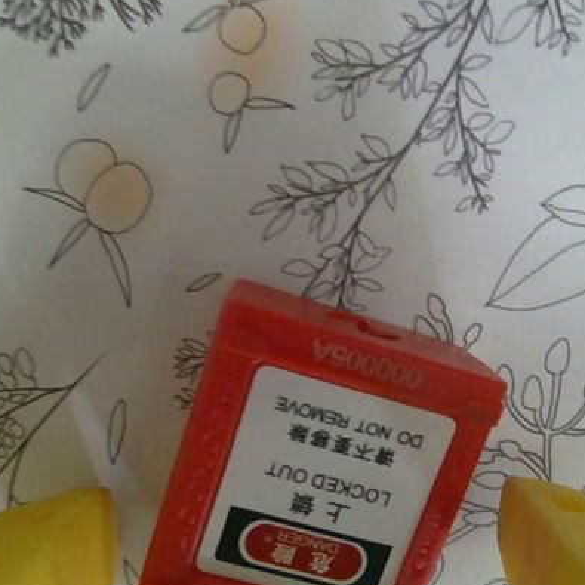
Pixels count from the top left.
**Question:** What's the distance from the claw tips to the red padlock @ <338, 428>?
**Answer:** Close to 2.7 centimetres.

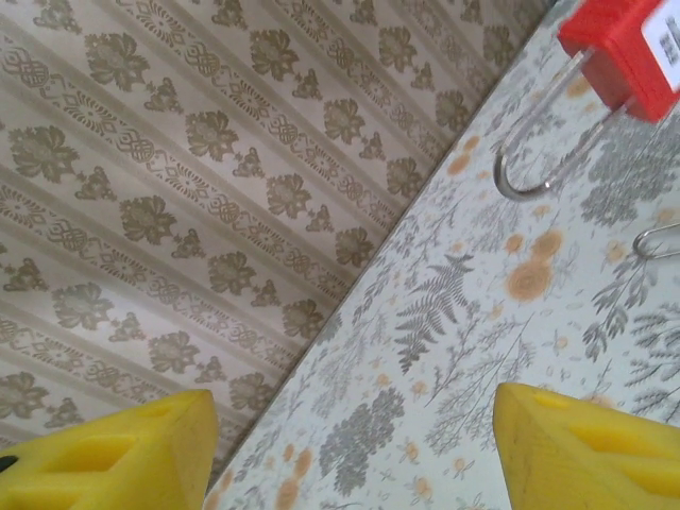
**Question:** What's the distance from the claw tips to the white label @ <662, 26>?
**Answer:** Close to 12.2 centimetres.

